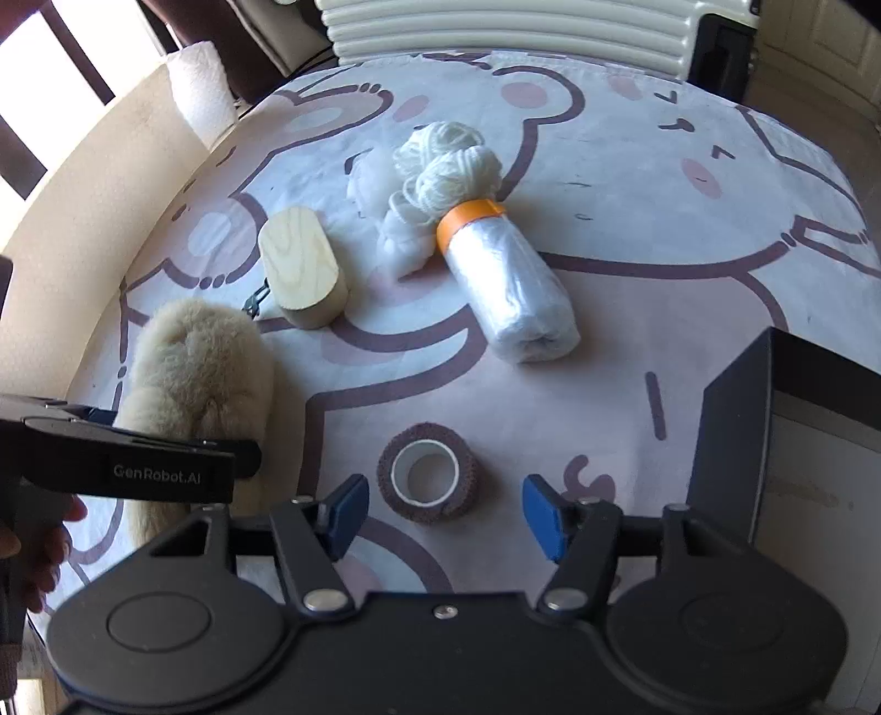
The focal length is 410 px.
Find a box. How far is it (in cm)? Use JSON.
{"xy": [787, 457], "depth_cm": 16.2}
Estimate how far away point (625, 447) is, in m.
0.183
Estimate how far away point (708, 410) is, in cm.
17.3
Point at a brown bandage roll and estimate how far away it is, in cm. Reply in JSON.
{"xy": [427, 438], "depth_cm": 17.7}
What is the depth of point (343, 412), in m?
0.214
